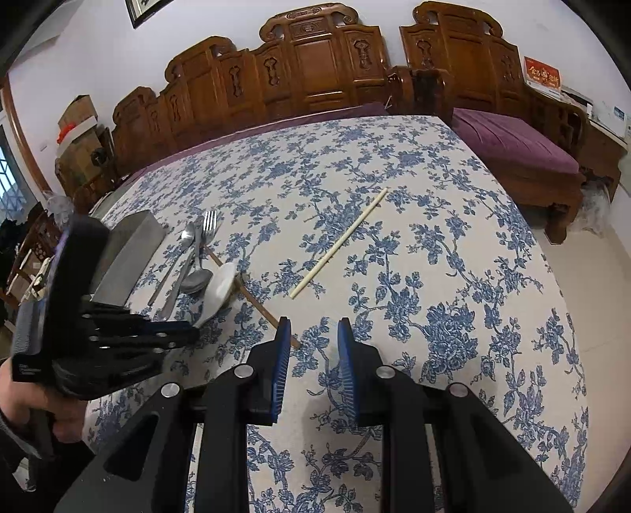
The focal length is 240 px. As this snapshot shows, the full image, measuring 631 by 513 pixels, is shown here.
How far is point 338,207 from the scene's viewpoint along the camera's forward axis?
0.31m

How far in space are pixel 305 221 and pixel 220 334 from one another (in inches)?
6.58

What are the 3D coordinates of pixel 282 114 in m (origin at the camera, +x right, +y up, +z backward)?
(-0.169, 0.814, -1.115)

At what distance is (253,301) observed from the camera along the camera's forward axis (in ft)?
0.76

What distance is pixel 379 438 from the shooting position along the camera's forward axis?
133 mm

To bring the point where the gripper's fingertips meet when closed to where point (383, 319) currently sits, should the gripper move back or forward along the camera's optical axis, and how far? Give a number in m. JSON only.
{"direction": "forward", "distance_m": 0.064}

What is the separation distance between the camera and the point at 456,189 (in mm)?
285

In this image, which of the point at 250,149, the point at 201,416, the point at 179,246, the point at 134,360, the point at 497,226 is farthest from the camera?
the point at 250,149

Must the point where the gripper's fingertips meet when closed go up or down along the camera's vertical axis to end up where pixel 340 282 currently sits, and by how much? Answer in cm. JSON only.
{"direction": "up", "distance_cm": 2.1}

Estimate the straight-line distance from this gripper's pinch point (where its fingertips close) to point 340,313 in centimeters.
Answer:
8.1

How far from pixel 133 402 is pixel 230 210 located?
308 millimetres

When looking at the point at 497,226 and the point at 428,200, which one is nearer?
the point at 497,226

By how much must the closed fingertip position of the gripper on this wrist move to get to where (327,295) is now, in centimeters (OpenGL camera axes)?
(1.1, 1.0, -9.4)

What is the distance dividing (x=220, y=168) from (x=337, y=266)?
43.5 cm

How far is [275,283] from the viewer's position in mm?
246

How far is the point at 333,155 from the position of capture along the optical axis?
1.364 feet

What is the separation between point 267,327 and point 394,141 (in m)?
0.41

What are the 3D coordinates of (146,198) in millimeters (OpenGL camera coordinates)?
(-474, 193, -551)

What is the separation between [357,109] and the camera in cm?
95.8

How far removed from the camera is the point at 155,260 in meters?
0.33

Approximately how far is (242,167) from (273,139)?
14.8 centimetres

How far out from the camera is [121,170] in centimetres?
149.0

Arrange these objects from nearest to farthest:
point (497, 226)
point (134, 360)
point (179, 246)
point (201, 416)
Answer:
point (201, 416) < point (134, 360) < point (497, 226) < point (179, 246)

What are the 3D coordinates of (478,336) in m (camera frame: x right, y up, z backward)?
(0.136, -0.057, -0.161)

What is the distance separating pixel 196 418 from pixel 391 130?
1.888 feet

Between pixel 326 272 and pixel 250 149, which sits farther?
pixel 250 149

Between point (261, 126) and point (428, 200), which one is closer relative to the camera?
point (428, 200)
